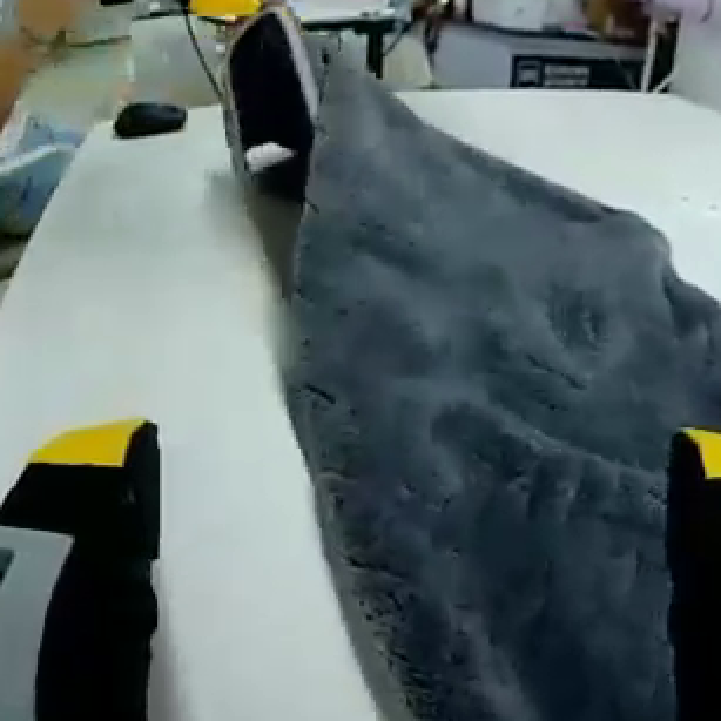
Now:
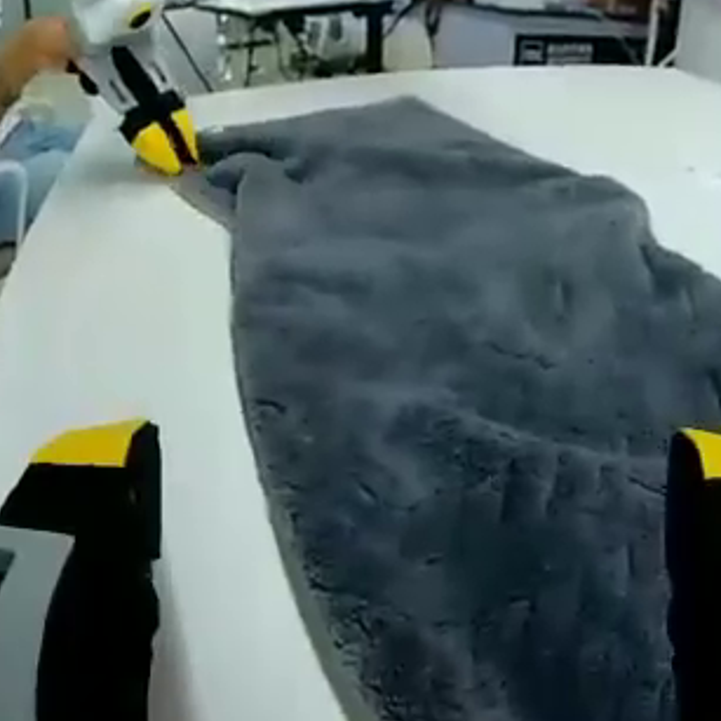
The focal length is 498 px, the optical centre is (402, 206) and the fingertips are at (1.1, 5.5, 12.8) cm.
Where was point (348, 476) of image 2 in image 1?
[392, 466]
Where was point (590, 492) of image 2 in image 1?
[609, 499]
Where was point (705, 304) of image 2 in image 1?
out of view
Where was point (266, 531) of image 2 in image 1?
[305, 514]
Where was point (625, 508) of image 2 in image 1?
[641, 516]
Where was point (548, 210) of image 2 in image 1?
[576, 238]
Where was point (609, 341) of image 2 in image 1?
[632, 368]
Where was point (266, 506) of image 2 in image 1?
[310, 488]
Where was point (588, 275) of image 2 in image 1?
[614, 304]
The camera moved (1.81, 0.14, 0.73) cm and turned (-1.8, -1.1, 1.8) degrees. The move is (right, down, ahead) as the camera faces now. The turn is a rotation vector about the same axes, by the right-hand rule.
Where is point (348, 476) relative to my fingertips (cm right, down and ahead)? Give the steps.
Same point in image 1: (392, 466)
Lens distortion: too large to triangulate
Depth by eye ≈ 15.6 cm
Right of the camera ≈ -1.9 cm
Down from the camera ≈ 9.5 cm
From the fingertips = (right, down, depth) − fingertips = (-1.9, 9.5, 15.6) − (1.1, 5.5, 12.8) = (-3.0, 4.0, 2.8) cm
Is that point where the fingertips would close? no
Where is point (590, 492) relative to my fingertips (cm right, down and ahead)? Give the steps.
Same point in image 1: (609, 499)
Lens distortion: too large to triangulate
Depth by eye ≈ 14.6 cm
Right of the camera ≈ 6.6 cm
Down from the camera ≈ 10.1 cm
From the fingertips = (right, down, depth) − fingertips = (6.6, 10.1, 14.6) − (1.1, 5.5, 12.8) = (5.5, 4.6, 1.8) cm
Is that point where the fingertips would close? no
